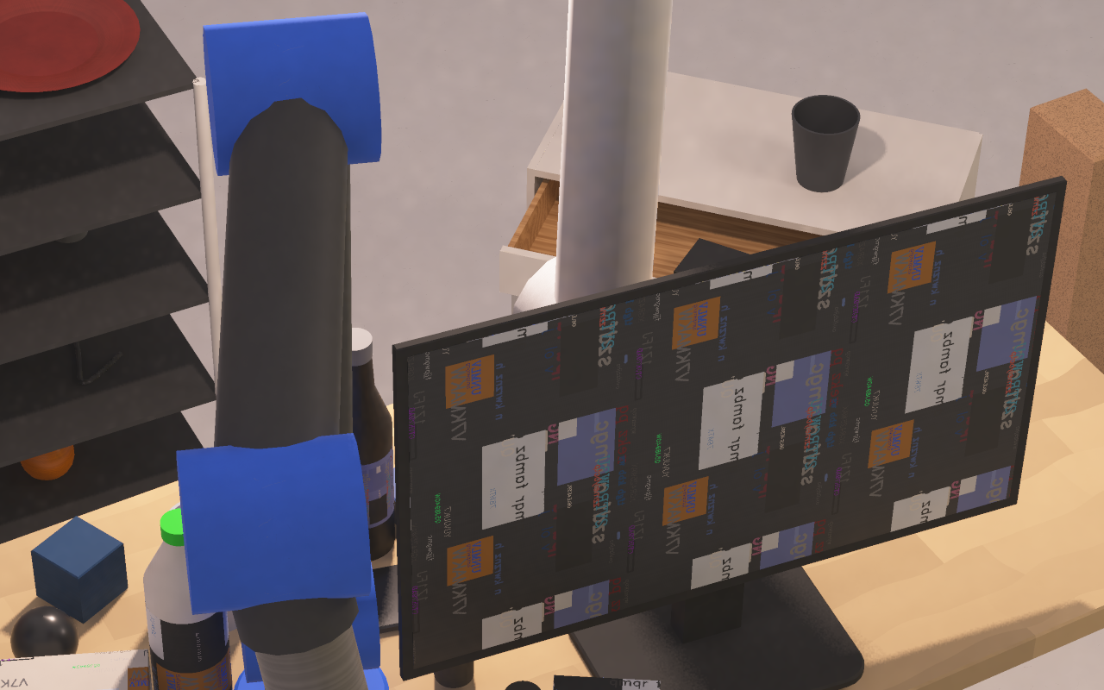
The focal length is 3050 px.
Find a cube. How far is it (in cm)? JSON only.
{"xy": [79, 569], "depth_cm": 258.7}
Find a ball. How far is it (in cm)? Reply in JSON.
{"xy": [44, 633], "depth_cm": 253.4}
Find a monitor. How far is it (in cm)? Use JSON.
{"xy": [717, 447], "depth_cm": 244.5}
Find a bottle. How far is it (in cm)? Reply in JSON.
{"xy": [173, 626], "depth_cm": 244.9}
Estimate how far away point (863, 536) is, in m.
2.587
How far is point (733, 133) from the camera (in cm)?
404.1
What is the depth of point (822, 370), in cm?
243.9
